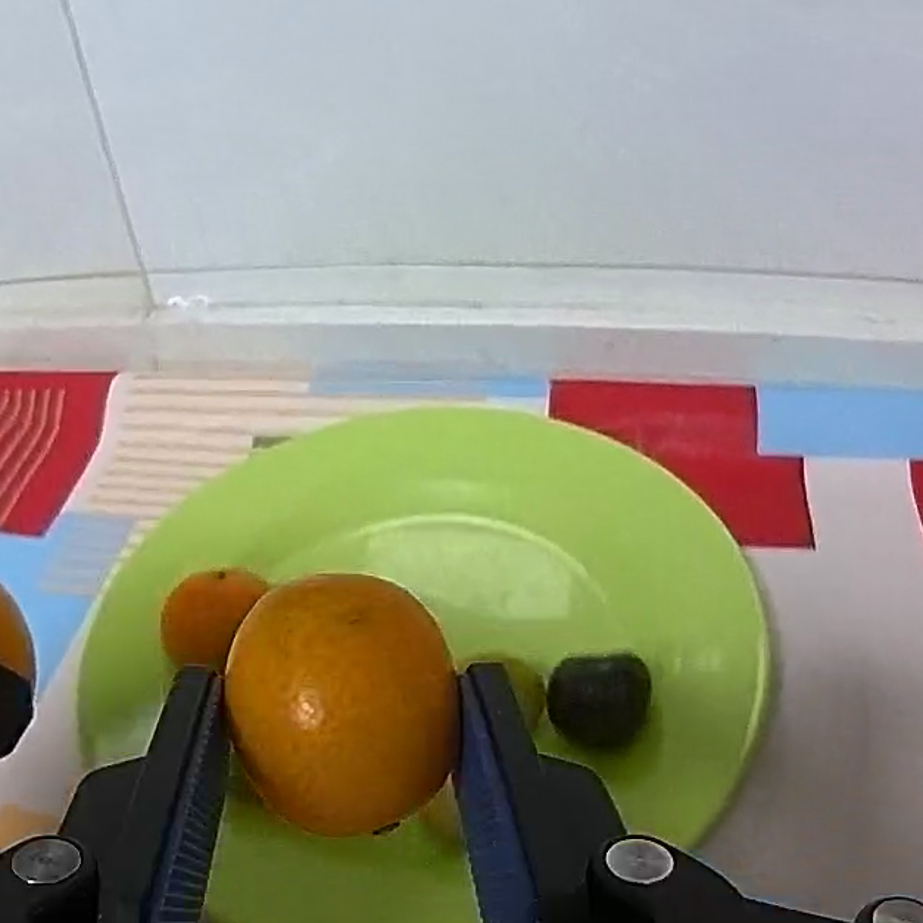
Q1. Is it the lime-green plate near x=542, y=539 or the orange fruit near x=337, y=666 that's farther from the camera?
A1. The lime-green plate

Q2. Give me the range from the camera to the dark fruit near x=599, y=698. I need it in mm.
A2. 236 mm

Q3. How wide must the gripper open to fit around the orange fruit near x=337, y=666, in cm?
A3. 2.8 cm

